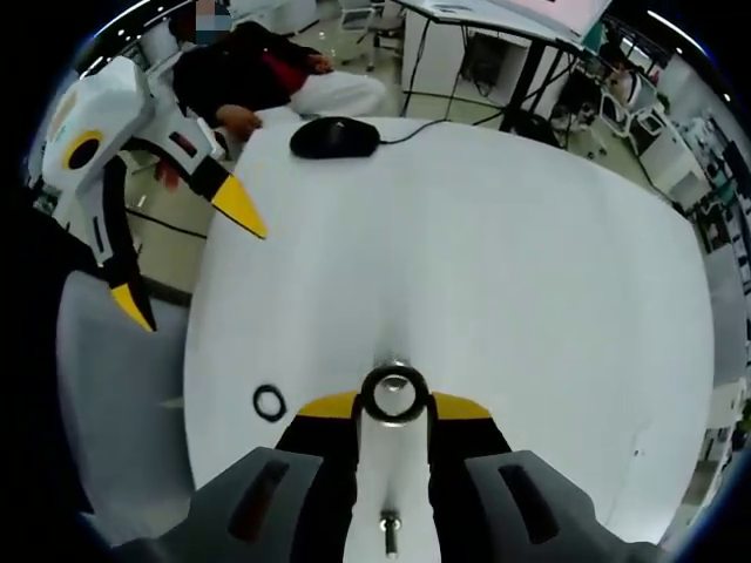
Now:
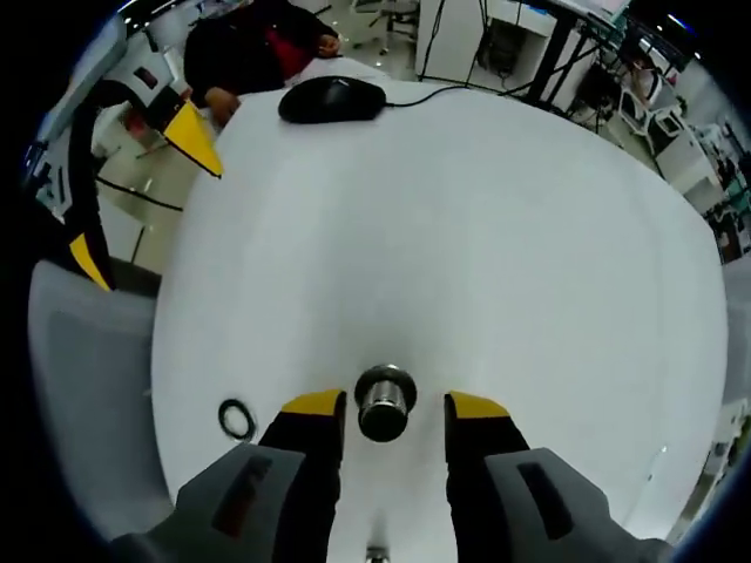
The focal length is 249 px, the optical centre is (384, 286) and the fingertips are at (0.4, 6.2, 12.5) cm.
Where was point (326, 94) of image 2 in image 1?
[329, 135]
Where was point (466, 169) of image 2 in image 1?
[449, 198]
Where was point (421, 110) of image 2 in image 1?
[411, 145]
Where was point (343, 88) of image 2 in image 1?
[343, 129]
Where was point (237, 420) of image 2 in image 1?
[270, 403]
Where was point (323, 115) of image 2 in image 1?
[328, 153]
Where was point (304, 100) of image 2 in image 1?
[311, 139]
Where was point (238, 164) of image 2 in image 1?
[259, 196]
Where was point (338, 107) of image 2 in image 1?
[340, 146]
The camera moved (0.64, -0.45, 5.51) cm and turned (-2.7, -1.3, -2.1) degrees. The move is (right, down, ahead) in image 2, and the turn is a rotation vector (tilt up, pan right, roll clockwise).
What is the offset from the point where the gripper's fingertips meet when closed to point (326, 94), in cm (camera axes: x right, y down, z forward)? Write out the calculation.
Match in image 1: (329, 135)
Lens distortion: too large to triangulate
Estimated depth ≈ 18.4 cm
Right of the camera ≈ -5.6 cm
Down from the camera ≈ -18.7 cm
Offset = (right, down, depth) - fingertips = (-5.6, -18.7, 18.4) - (0.4, 6.2, 12.5) = (-6.0, -24.9, 5.9) cm
Is that point where the fingertips would close? no
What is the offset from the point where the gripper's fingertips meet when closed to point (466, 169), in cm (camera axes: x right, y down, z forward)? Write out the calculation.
Match in image 1: (449, 198)
Lens distortion: too large to triangulate
Estimated depth ≈ 18.5 cm
Right of the camera ≈ 6.9 cm
Down from the camera ≈ -9.9 cm
Offset = (right, down, depth) - fingertips = (6.9, -9.9, 18.5) - (0.4, 6.2, 12.5) = (6.5, -16.1, 6.0) cm
Is that point where the fingertips would close? no
